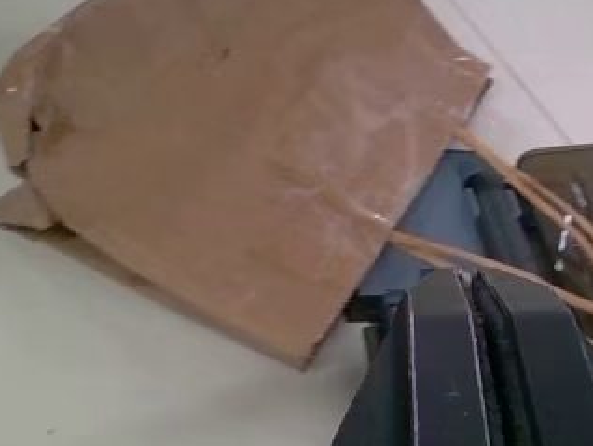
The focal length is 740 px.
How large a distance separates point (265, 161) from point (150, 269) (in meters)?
0.068

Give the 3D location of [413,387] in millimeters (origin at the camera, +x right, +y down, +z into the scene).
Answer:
(11, 15, 67)

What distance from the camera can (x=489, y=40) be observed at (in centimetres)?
41.1

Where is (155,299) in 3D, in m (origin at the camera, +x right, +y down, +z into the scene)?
(-0.050, 0.028, 0.271)

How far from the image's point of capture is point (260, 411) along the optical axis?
25.0 centimetres

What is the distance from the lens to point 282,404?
253mm

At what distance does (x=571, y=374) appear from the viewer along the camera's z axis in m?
0.065

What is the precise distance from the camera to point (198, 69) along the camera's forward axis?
292 mm

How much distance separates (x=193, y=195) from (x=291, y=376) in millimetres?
74

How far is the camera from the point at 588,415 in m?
0.062

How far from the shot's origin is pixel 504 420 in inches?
2.54

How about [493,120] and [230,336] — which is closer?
[230,336]

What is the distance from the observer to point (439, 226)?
0.294 meters

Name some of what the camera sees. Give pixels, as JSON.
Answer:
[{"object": "bag", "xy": [228, 125]}]

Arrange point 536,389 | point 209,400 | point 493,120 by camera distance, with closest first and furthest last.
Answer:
point 536,389, point 209,400, point 493,120

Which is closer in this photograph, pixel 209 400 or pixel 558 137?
pixel 209 400

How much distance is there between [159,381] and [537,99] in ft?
0.826

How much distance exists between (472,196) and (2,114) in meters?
0.180
